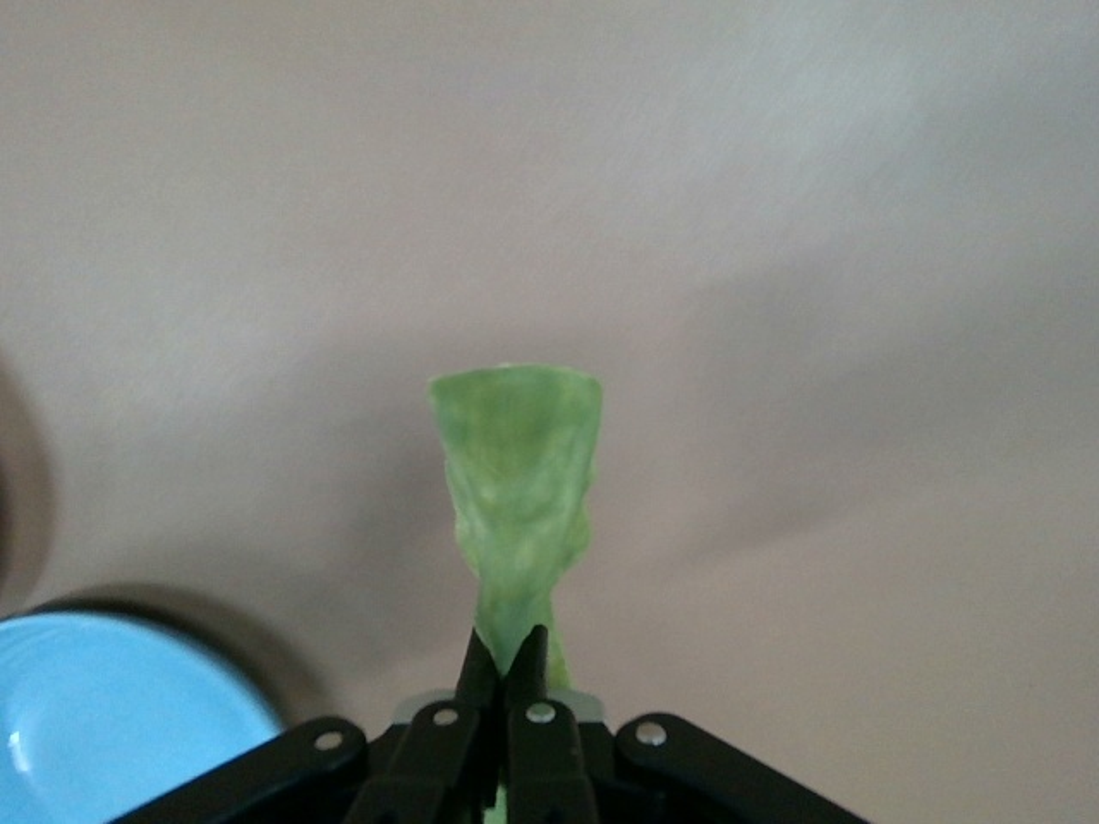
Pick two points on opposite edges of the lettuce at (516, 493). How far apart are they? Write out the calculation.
Real size ~ 6.4 cm
Edges: (516, 366), (516, 653)
Size in pixels = 653 - 366 = 287 px
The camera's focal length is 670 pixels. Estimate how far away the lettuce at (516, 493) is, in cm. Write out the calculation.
Depth = focal length * real size / size in pixels = 670 * 6.4 / 287 = 14.9 cm
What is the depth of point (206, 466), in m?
0.307
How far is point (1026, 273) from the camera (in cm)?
27.3
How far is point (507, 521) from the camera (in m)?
0.142
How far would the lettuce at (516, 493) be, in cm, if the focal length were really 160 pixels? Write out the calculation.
Depth = focal length * real size / size in pixels = 160 * 6.4 / 287 = 3.6 cm
